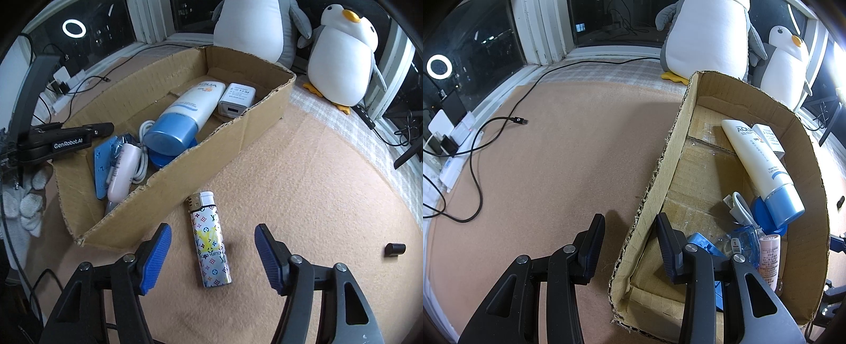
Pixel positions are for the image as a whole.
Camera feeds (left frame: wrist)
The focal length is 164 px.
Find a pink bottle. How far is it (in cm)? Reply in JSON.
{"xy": [122, 172], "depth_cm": 13.0}
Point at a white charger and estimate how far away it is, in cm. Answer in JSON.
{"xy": [237, 100], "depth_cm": 16.5}
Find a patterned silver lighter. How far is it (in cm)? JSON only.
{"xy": [210, 242], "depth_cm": 12.6}
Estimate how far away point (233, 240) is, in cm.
13.6
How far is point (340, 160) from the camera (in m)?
0.165
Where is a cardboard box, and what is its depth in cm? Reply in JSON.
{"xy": [185, 169], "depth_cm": 10.6}
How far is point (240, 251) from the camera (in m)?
0.131
